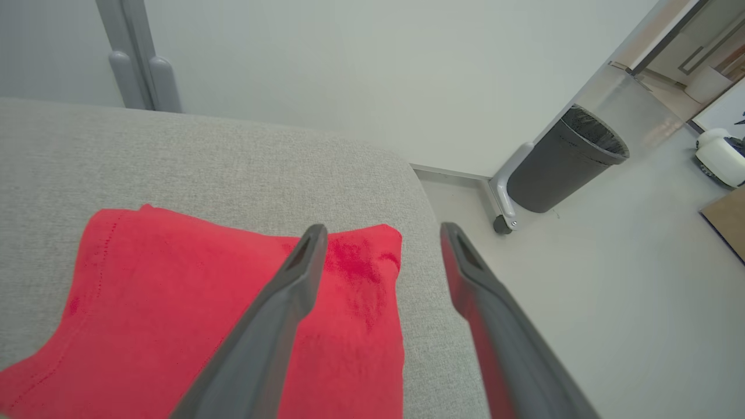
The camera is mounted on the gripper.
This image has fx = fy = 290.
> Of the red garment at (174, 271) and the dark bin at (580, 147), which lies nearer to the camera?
red garment
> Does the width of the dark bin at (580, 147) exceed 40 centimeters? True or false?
False
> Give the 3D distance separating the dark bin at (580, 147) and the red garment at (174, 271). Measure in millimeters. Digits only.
955
